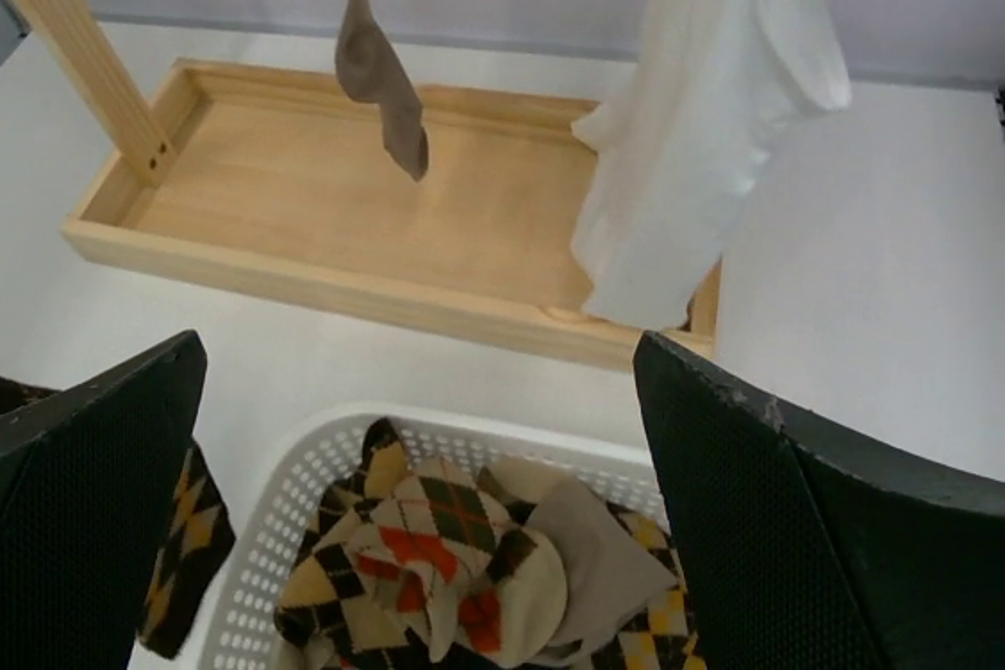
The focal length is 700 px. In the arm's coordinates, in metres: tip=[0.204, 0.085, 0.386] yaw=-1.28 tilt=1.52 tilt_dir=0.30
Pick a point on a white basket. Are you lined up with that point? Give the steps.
White basket: at (323, 451)
Where the gripper would land if it went straight down: (495, 609)
Offset right in the picture ≈ -0.110 m
Offset up in the picture ≈ 0.100 m
Picture right, in the arm's axes = (cos(yaw), sin(yaw)) = (cos(-1.28), sin(-1.28)) = (0.287, -0.958)
Picture up, in the arm's axes = (-sin(yaw), cos(yaw)) = (0.958, 0.287)
Move = offset right × picture right + offset up × picture up = -0.110 × (0.287, -0.958) + 0.100 × (0.958, 0.287) = (0.064, 0.134) m
Goal = tip + move = (0.204, 0.085) + (0.064, 0.134) = (0.268, 0.219) m
Distance to move = √(0.064² + 0.134²) = 0.148 m
Lined up (within 0.02 m)? 0.148 ≥ 0.02, so no
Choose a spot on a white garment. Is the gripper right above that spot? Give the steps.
White garment: at (741, 58)
Where the gripper would land if it went straight down: (495, 609)
Offset right in the picture ≈ 0.117 m
Offset up in the picture ≈ 0.147 m
Picture right, in the arm's axes = (cos(yaw), sin(yaw)) = (cos(-1.28), sin(-1.28)) = (0.287, -0.958)
Picture up, in the arm's axes = (-sin(yaw), cos(yaw)) = (0.958, 0.287)
Move = offset right × picture right + offset up × picture up = 0.117 × (0.287, -0.958) + 0.147 × (0.958, 0.287) = (0.174, -0.070) m
Goal = tip + move = (0.204, 0.085) + (0.174, -0.070) = (0.378, 0.015) m
Distance to move = √(0.174² + (-0.070)²) = 0.188 m
Lined up (within 0.02 m)? 0.188 ≥ 0.02, so no
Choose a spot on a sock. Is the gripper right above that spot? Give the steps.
Sock: at (368, 67)
Where the gripper would land if it went straight down: (495, 609)
Offset right in the picture ≈ -0.051 m
Offset up in the picture ≈ 0.258 m
Picture right, in the arm's axes = (cos(yaw), sin(yaw)) = (cos(-1.28), sin(-1.28)) = (0.287, -0.958)
Picture up, in the arm's axes = (-sin(yaw), cos(yaw)) = (0.958, 0.287)
Move = offset right × picture right + offset up × picture up = -0.051 × (0.287, -0.958) + 0.258 × (0.958, 0.287) = (0.233, 0.123) m
Goal = tip + move = (0.204, 0.085) + (0.233, 0.123) = (0.437, 0.208) m
Distance to move = √(0.233² + 0.123²) = 0.263 m
Lined up (within 0.02 m)? 0.263 ≥ 0.02, so no
